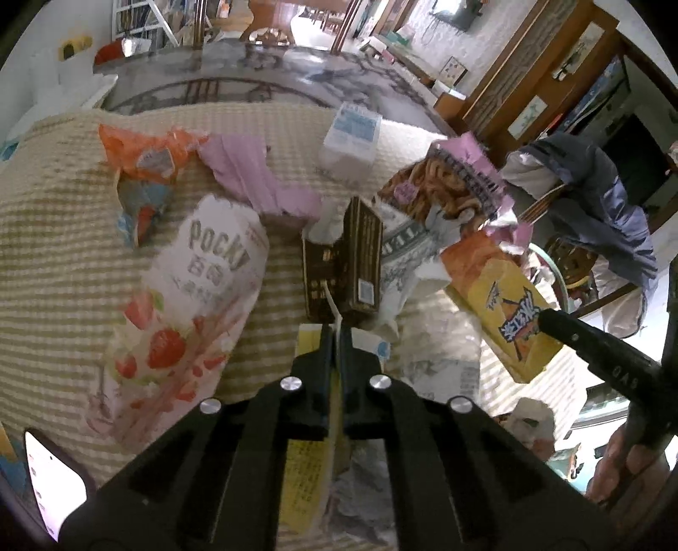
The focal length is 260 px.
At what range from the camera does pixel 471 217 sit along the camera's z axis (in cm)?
17.3

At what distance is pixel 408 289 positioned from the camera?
0.146 meters

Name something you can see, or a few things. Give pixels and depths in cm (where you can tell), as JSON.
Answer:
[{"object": "white tissue pack", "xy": [351, 135], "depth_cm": 23.4}, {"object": "phone", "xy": [51, 483]}, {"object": "Pocky bag", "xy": [190, 305], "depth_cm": 11.5}, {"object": "brown carton", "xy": [339, 266]}]

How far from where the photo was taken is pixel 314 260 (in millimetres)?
182

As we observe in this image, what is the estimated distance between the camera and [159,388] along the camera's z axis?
9.7cm

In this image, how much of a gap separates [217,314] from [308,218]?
0.273 feet

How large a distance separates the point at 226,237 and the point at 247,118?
0.204 metres

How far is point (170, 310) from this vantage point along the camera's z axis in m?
0.108

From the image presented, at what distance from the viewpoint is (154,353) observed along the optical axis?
98 millimetres

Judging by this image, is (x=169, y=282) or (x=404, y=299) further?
(x=404, y=299)

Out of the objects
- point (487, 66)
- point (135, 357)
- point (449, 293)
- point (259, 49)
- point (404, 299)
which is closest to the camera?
point (135, 357)

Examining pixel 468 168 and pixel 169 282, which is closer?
pixel 169 282

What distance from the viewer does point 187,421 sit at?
56 mm

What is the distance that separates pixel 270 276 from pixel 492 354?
0.219 meters

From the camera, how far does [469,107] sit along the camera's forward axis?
79.23 inches

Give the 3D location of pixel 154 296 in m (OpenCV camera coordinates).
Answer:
(-0.089, 0.015, 0.104)

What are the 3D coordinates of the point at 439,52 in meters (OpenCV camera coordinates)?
(1.207, -2.513, 2.127)

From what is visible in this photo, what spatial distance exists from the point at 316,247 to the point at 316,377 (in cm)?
11.6
